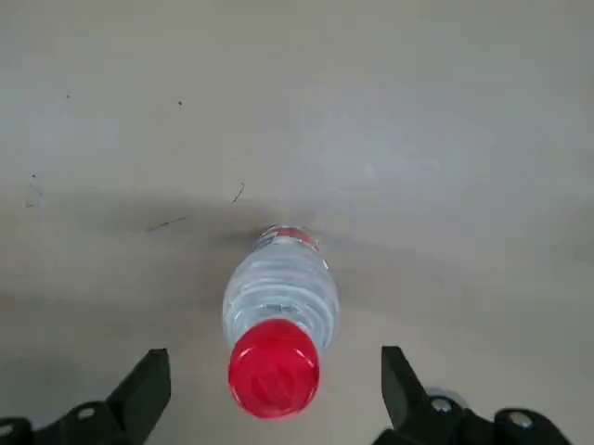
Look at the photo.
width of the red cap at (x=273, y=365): 32 millimetres
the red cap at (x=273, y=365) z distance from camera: 123 millimetres
